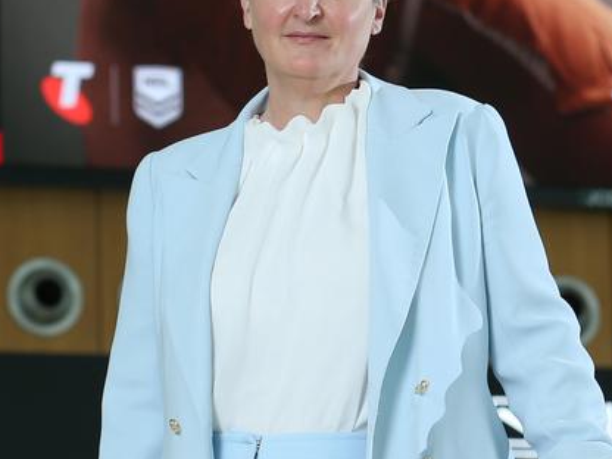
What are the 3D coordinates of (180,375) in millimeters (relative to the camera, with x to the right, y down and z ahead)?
(-111, 129, 2673)

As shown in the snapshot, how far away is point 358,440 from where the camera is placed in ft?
8.38

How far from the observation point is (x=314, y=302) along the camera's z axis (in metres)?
2.61

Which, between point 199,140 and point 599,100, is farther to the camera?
point 599,100

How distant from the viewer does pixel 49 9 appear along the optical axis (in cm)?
721

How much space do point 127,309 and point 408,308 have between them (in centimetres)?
44

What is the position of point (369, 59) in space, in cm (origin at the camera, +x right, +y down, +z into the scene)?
(16, -42, 746)

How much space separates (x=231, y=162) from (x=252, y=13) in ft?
0.46

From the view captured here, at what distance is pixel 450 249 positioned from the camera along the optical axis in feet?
8.64

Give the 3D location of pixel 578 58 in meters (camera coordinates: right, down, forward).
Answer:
(0.70, -0.44, 7.79)

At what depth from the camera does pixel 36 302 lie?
7498 mm

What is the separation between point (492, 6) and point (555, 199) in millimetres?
520

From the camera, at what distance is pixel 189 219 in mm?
2822

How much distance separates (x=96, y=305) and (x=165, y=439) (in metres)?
4.87

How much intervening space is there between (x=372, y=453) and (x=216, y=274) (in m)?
0.29

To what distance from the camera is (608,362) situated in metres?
7.91

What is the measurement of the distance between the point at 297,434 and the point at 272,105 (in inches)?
17.1

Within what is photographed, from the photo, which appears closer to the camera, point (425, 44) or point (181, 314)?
point (181, 314)

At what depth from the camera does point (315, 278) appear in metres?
2.63

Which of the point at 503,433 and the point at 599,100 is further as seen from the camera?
the point at 599,100

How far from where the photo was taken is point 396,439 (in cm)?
251
